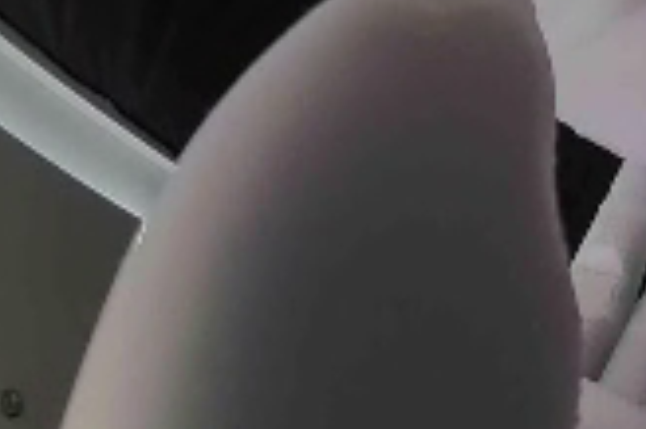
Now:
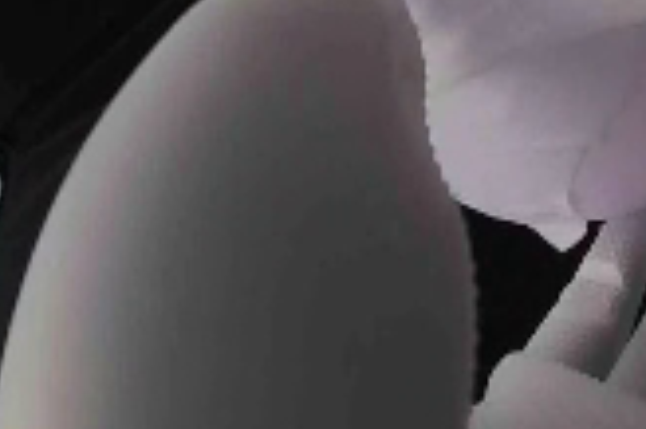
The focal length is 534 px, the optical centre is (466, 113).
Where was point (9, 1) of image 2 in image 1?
[212, 34]
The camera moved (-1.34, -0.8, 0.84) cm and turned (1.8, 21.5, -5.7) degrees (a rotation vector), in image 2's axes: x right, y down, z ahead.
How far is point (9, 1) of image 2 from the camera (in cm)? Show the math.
Match in image 1: (212, 34)
Lens distortion: too large to triangulate
Depth by eye ~ 105.5 cm
